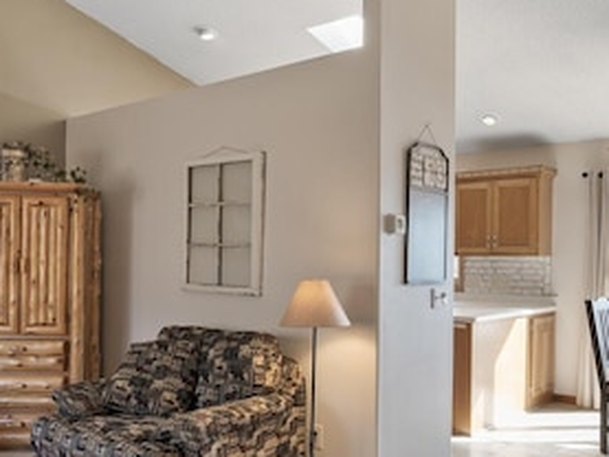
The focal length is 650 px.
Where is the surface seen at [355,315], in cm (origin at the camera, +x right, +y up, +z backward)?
(27, -47, -341)

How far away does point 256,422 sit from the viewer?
10.5 ft

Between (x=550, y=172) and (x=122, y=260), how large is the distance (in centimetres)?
398

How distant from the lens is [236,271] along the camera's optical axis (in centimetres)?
412

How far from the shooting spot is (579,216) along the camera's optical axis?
19.9 feet

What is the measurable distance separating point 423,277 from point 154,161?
2187mm

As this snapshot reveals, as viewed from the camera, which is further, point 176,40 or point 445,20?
point 176,40

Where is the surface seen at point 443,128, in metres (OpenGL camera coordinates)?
(0.82, 0.59, -3.86)

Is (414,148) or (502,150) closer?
(414,148)

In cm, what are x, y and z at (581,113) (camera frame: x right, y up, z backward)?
(237, 97, -554)

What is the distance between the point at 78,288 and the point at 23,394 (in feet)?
2.64

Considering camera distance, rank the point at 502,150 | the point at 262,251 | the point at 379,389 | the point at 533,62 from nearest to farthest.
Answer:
the point at 379,389, the point at 262,251, the point at 533,62, the point at 502,150

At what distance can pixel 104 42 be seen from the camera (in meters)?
5.81

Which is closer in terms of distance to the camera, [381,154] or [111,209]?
[381,154]

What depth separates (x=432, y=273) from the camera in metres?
3.70

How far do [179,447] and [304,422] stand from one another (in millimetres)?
796

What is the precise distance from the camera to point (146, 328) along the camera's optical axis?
4679 mm

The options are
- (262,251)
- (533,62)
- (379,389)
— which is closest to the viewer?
(379,389)

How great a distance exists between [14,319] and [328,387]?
235 cm

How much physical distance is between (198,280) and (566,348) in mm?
3697

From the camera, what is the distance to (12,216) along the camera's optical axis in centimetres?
452

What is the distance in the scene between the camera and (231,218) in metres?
4.16

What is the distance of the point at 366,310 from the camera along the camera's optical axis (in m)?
3.37
